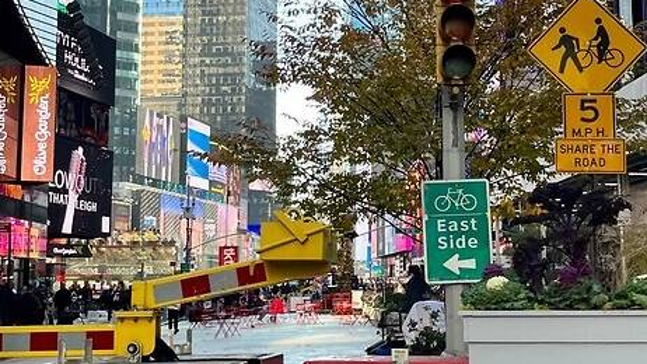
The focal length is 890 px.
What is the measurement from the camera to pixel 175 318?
29.4m

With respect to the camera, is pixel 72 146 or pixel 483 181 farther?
pixel 72 146

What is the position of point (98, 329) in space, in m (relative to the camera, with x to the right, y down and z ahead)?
(-1.44, 0.95, 5.74)

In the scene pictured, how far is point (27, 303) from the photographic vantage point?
81.7 feet

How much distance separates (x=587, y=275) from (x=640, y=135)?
11774mm

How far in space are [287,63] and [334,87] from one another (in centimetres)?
110

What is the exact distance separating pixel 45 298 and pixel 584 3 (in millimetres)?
40528

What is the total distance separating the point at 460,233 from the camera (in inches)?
275

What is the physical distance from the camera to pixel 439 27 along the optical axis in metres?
7.15

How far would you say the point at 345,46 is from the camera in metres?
12.1

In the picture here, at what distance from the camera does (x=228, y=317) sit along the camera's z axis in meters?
37.9

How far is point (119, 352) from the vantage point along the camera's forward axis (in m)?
5.75

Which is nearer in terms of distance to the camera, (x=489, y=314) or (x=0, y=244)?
(x=489, y=314)

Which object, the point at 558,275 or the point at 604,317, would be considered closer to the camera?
the point at 604,317

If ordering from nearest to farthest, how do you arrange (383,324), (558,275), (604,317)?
(604,317)
(558,275)
(383,324)

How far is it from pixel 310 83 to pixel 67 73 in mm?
54877

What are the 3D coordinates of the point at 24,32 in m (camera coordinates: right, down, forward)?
(-13.68, -6.81, 41.76)

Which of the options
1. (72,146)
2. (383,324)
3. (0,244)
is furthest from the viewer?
(72,146)

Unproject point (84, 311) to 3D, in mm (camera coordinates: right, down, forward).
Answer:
(-12352, 6728, 46410)

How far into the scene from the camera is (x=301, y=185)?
40.7 feet

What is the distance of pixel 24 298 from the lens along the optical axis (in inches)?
983

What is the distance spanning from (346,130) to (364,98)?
0.52 m

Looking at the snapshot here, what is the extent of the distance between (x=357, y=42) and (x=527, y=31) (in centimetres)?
233
